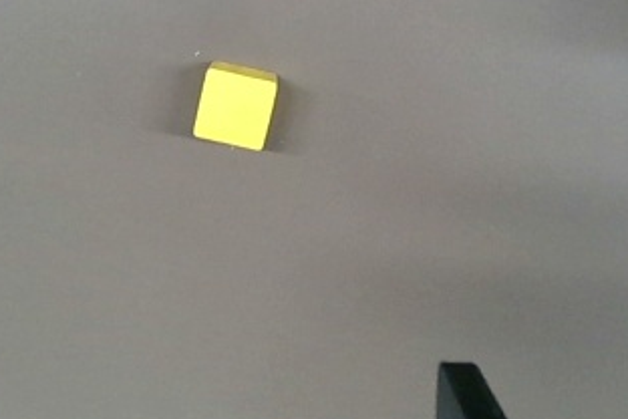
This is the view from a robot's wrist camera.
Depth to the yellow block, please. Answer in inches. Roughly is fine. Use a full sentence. The distance between the lens and the yellow block is 21 inches.
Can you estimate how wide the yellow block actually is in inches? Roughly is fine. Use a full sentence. Side to side, the width of the yellow block is about 2 inches.
